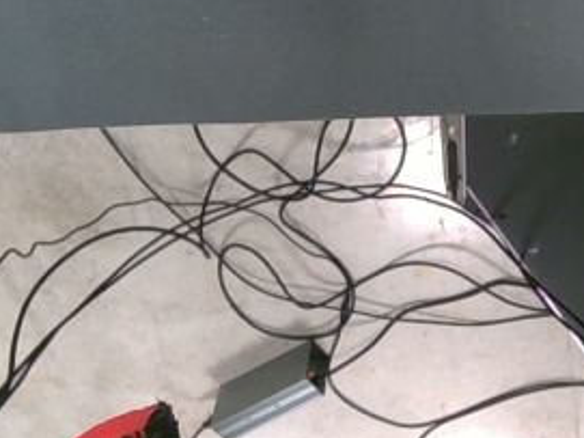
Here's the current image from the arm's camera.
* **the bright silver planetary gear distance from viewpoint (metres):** no bright silver planetary gear visible
